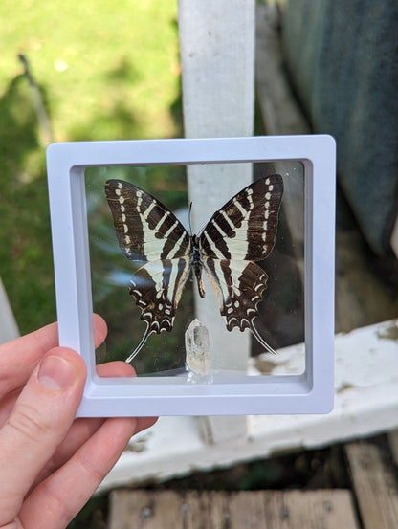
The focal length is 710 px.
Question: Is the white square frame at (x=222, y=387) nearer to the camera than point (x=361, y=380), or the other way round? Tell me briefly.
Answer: The white square frame at (x=222, y=387) is the nearer one.

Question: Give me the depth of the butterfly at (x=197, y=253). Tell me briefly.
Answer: I'd estimate 11.1 inches.

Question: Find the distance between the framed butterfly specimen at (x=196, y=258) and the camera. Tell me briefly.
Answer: About 11.1 inches.

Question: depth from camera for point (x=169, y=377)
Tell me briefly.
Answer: 11.6 inches, roughly.

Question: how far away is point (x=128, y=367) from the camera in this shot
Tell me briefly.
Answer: Close to 11.8 inches.

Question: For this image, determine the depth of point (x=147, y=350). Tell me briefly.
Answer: Close to 11.7 inches.

